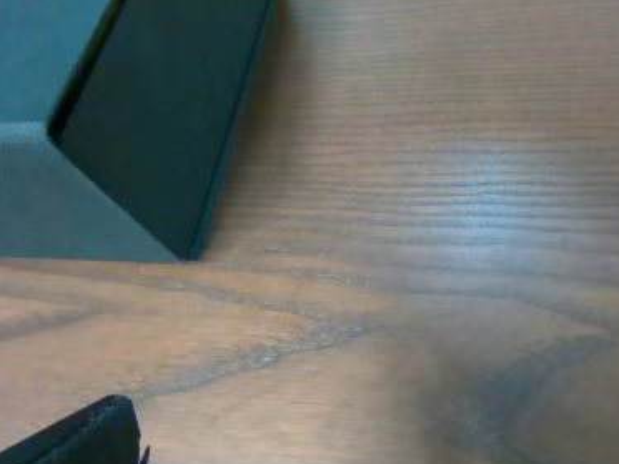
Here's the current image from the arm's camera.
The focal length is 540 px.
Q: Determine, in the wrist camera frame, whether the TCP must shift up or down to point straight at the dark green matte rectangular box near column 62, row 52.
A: up
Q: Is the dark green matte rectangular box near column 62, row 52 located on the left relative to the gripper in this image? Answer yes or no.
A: yes
